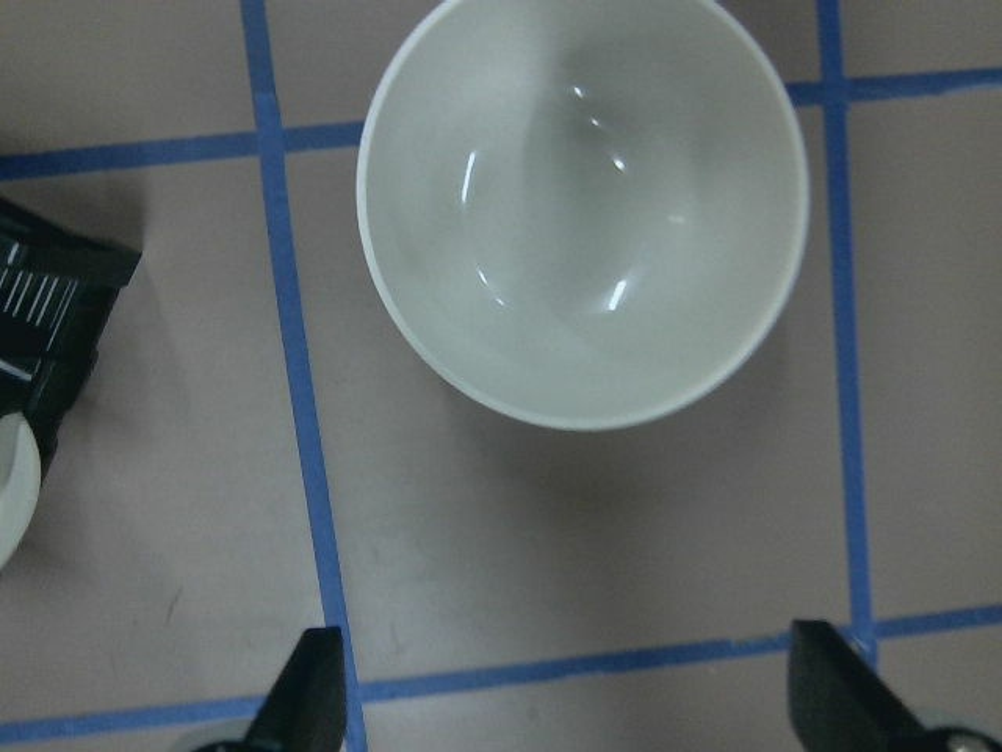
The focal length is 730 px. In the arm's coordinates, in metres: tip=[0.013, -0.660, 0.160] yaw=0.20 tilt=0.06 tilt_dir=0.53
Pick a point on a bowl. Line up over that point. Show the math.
Bowl: pixel (583, 187)
Where the gripper would land: (515, 474)
Error right in the image ≈ 0.032 m
Error up in the image ≈ 0.123 m
Image right, in the arm's axes = (cos(yaw), sin(yaw)) = (cos(0.20), sin(0.20)) = (0.980, 0.199)
Image up, in the arm's axes = (-sin(yaw), cos(yaw)) = (-0.199, 0.980)
Move = error right · image right + error up · image up = 0.032 · (0.980, 0.199) + 0.123 · (-0.199, 0.980) = (0.007, 0.127) m
New position = tip + move = (0.013, -0.660) + (0.007, 0.127) = (0.020, -0.533) m
Distance to move = √(0.007² + 0.127²) = 0.127 m
Lined up before moving (within 0.02 m)? 0.127 ≥ 0.02, so no
